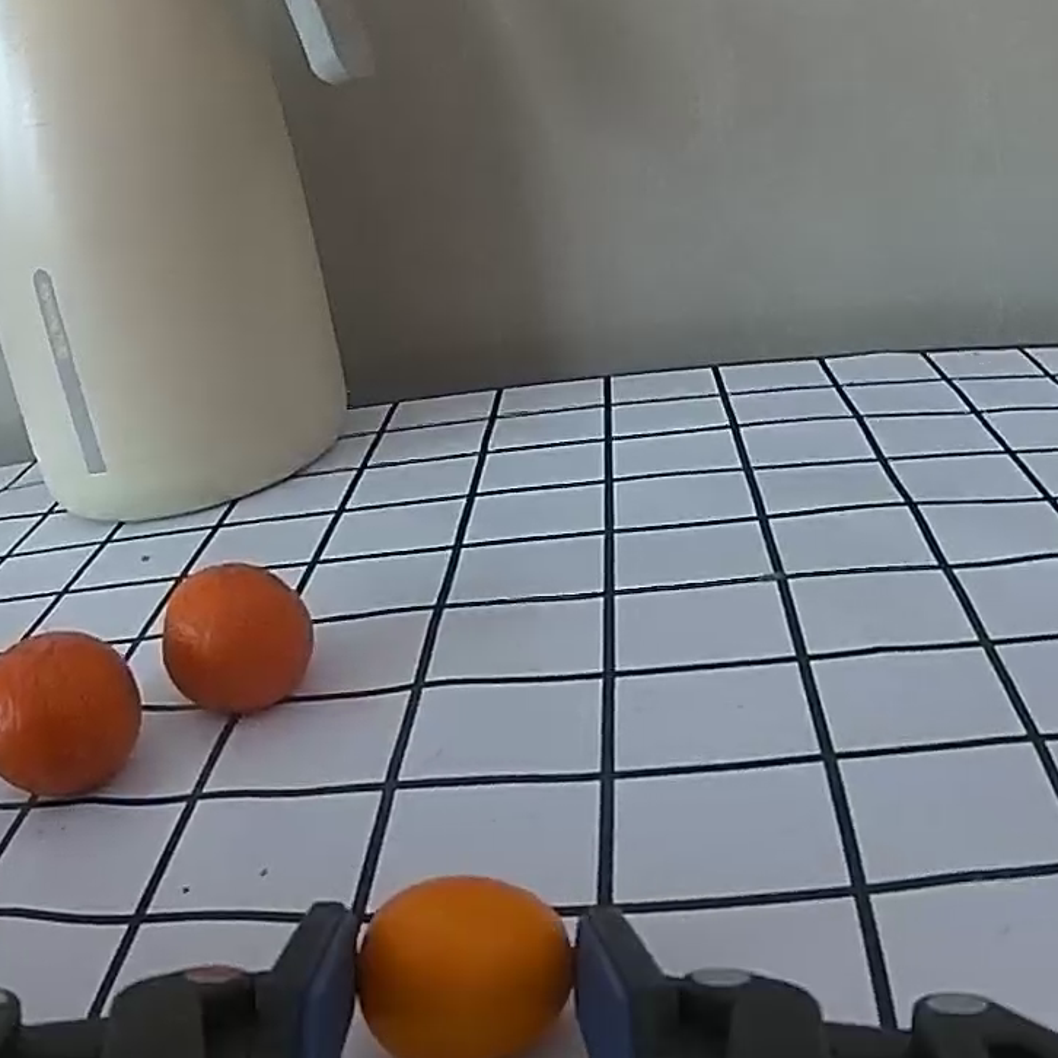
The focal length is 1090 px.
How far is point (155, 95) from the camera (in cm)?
32.8
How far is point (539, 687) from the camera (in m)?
0.261
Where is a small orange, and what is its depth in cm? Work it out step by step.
Position in the image: (238, 636)
Edge pixels: (163, 639), (312, 639)
Span in pixels = 312 − 163 = 149 px
Real span ≈ 3.7 cm
Distance from the camera = focal length × real span / span in pixels = 1090 × 3.7 / 149 = 27.1 cm
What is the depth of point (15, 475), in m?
0.495
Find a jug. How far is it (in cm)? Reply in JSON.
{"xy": [131, 175], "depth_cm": 33.7}
